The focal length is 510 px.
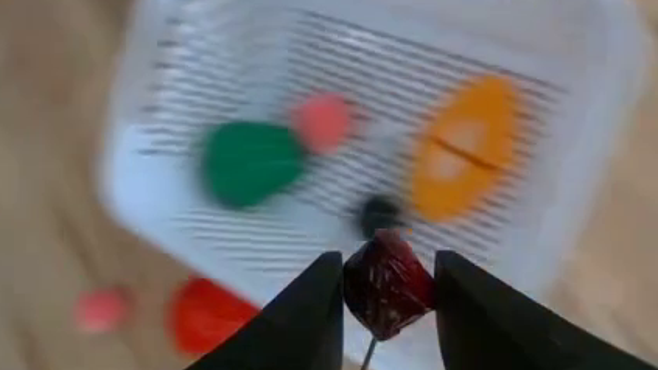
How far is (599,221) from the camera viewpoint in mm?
224

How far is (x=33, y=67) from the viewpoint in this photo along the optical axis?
0.393 m

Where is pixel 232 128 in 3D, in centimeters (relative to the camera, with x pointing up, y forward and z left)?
(3.0, 26.7, 5.0)

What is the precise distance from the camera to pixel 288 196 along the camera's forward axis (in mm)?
294

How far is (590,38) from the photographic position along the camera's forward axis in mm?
172

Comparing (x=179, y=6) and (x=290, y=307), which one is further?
(x=179, y=6)

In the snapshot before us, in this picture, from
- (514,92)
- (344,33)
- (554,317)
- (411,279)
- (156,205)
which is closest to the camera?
(554,317)

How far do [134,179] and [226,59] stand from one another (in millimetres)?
79

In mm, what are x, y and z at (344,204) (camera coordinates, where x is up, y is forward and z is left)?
(-11, 277, -9)

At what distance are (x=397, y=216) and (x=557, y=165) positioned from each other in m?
0.081

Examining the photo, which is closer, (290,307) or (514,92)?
(290,307)

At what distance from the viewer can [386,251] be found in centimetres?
10.0

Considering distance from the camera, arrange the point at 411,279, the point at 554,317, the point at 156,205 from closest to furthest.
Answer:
1. the point at 554,317
2. the point at 411,279
3. the point at 156,205

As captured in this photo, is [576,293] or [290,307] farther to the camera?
[576,293]

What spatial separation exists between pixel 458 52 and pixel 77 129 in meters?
0.279

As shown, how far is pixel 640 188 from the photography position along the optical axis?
0.709ft

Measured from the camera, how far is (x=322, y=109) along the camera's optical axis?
0.849ft

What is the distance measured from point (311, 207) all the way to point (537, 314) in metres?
0.218

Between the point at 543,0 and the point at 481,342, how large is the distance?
141 millimetres

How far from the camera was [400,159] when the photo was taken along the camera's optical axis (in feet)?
0.860

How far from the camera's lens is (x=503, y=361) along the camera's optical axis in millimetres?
68

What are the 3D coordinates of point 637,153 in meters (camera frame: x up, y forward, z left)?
(0.014, 0.216, -0.136)

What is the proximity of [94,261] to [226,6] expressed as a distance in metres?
0.219
